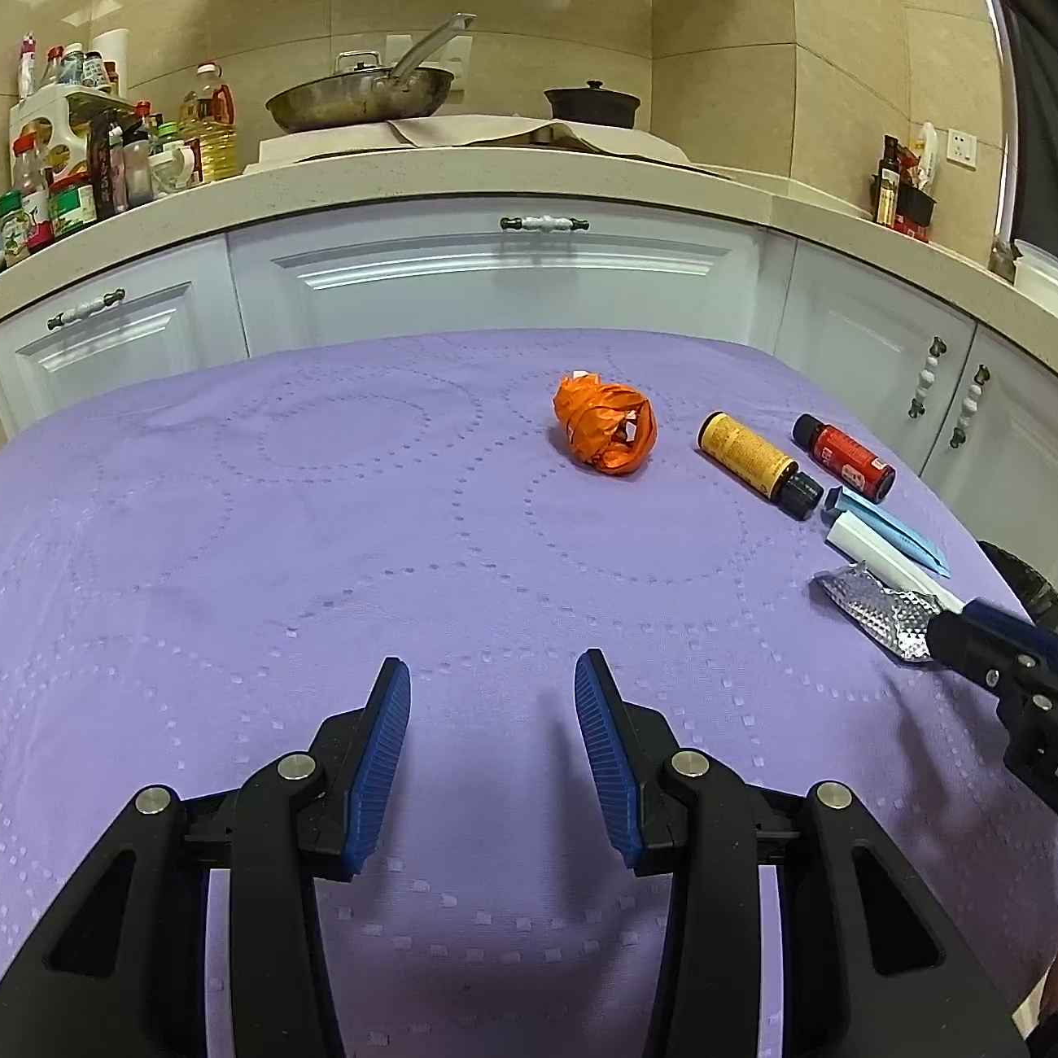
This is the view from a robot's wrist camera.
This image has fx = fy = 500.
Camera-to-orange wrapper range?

about 8.9 inches

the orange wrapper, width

about 2.1 inches

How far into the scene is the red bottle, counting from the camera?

about 9.6 inches

